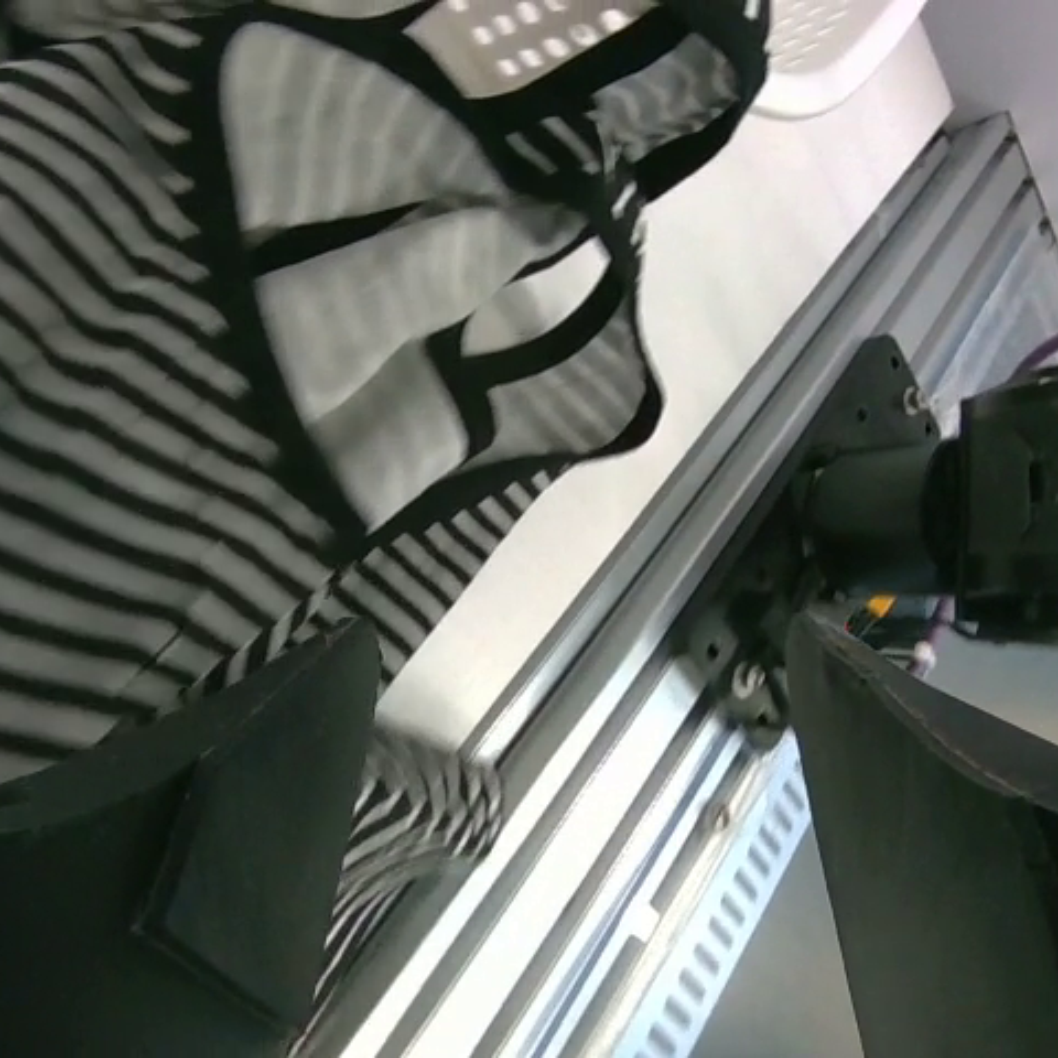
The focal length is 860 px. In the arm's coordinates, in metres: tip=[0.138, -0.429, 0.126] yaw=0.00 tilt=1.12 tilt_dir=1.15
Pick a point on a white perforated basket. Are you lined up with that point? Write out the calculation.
White perforated basket: at (829, 45)
Going straight down, the gripper lands at: (316, 630)
Error right in the image ~ 0.125 m
Error up in the image ~ 0.180 m
Image right, in the arm's axes = (cos(yaw), sin(yaw)) = (cos(0.00), sin(0.00)) = (1.000, 0.000)
Image up, in the arm's axes = (-sin(yaw), cos(yaw)) = (0.000, 1.000)
Move = error right * image right + error up * image up = 0.125 * (1.000, 0.000) + 0.180 * (0.000, 1.000) = (0.125, 0.180) m
Target = tip + move = (0.138, -0.429) + (0.125, 0.180) = (0.263, -0.249) m
Distance to move = sqrt(0.125**2 + 0.180**2) = 0.219 m
Lined up (within 0.02 m)? 0.219 >= 0.02, so no
